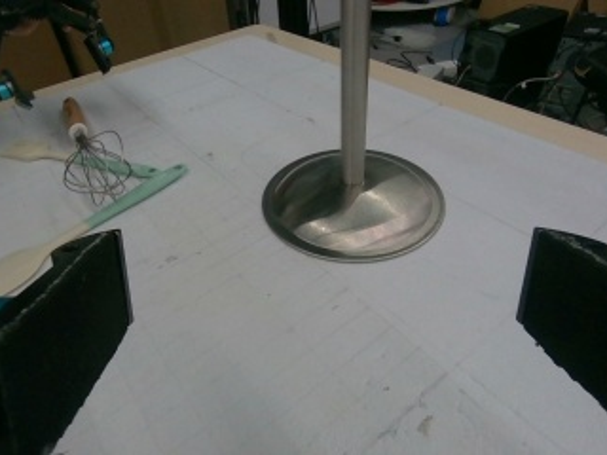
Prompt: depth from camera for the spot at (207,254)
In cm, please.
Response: 30.3cm

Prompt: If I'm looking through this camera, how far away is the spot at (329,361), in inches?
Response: 9.2in

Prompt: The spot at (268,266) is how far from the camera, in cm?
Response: 29.2cm

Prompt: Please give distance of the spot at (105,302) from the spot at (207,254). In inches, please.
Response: 8.9in

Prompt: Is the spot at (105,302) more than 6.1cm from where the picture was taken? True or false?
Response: True

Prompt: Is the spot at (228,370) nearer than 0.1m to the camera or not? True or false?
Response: False

